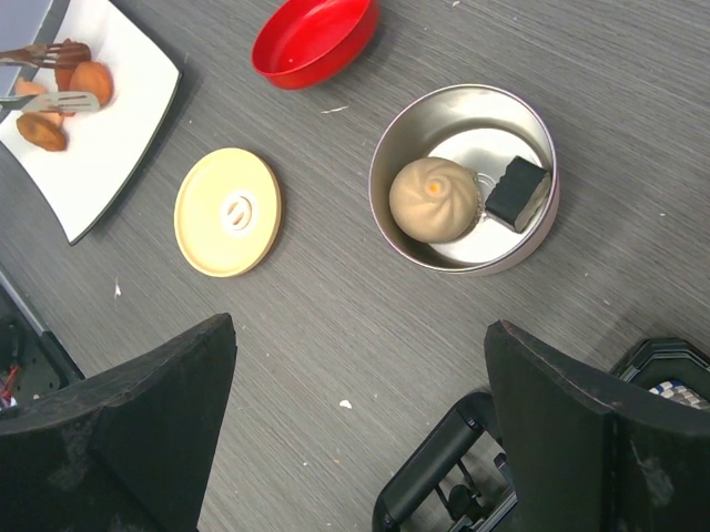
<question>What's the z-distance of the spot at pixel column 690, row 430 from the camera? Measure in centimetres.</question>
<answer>6.1 centimetres.</answer>
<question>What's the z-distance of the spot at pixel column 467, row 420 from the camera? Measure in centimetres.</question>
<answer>31.4 centimetres.</answer>
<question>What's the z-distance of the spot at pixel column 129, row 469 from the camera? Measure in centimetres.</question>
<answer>8.4 centimetres.</answer>
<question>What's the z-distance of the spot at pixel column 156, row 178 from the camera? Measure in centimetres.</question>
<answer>48.9 centimetres.</answer>
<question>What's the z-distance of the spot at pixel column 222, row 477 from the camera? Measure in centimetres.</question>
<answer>42.7 centimetres.</answer>
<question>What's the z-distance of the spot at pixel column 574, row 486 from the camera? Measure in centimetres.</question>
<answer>8.5 centimetres.</answer>
